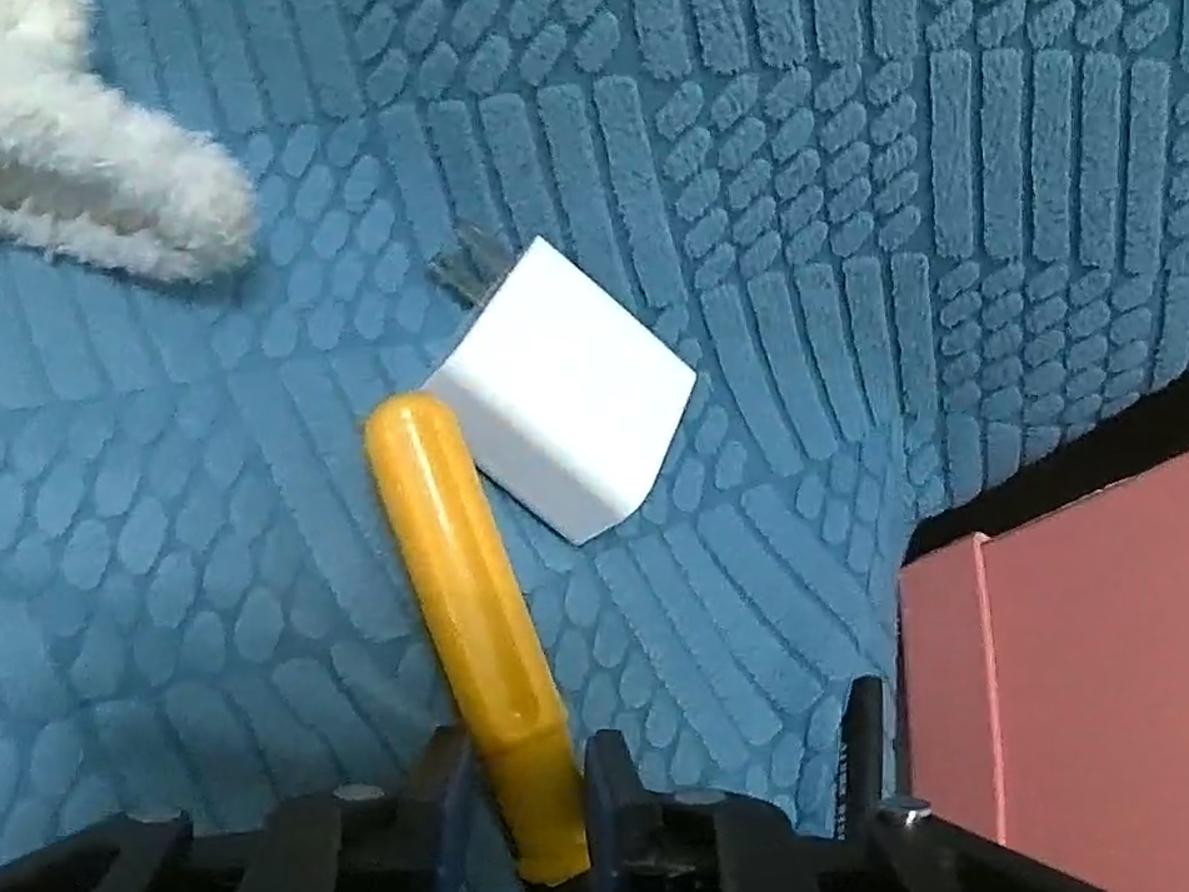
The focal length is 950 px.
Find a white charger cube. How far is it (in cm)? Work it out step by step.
Position in the image: (563, 389)
Endpoints: (472, 321), (658, 475)
Apparent size = sqrt((658 - 472)^2 + (475 - 321)^2) = 241 px
Real size: about 5.2 cm
Distance from the camera = focal length * real size / apparent size = 950 * 5.2 / 241 = 20.5 cm
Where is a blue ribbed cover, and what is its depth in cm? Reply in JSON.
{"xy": [952, 90], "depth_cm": 17.3}
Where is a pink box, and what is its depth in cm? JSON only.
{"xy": [1139, 694], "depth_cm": 21.1}
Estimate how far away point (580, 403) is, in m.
0.197
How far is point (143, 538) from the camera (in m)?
0.157
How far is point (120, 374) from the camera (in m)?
0.164
